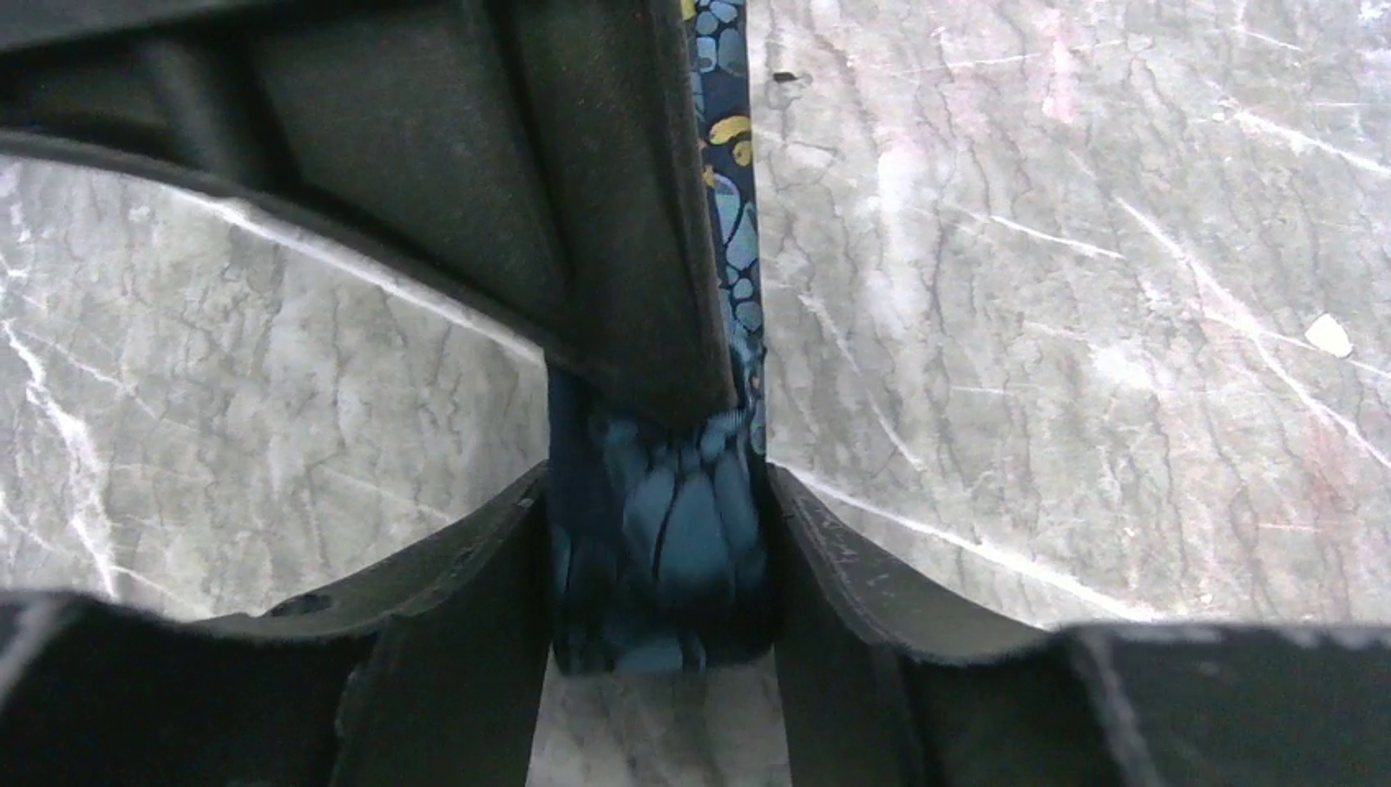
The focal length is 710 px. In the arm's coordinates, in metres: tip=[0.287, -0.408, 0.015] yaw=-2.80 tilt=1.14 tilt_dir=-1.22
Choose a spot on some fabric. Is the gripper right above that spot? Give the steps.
Fabric: at (658, 550)
Going straight down, the gripper lands at: (664, 480)
Offset right in the image ≈ 0.001 m
Offset up in the image ≈ -0.015 m
Image right, in the arm's axes = (cos(yaw), sin(yaw)) = (cos(-2.80), sin(-2.80)) = (-0.942, -0.335)
Image up, in the arm's axes = (-sin(yaw), cos(yaw)) = (0.335, -0.942)
Move = offset right × image right + offset up × image up = 0.001 × (-0.942, -0.335) + (-0.015) × (0.335, -0.942) = (-0.006, 0.014) m
Goal = tip + move = (0.287, -0.408) + (-0.006, 0.014) = (0.281, -0.394) m
Distance to move = √((-0.006)² + 0.014²) = 0.015 m
Lined up (within 0.02 m)? 0.015 < 0.02, so yes
